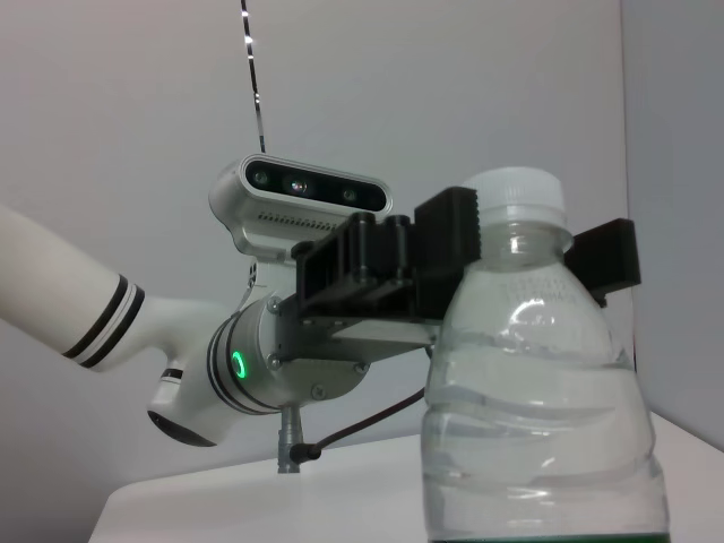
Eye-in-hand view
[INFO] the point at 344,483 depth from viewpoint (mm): 682
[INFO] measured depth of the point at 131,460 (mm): 733
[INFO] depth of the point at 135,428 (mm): 728
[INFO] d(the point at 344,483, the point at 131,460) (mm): 233
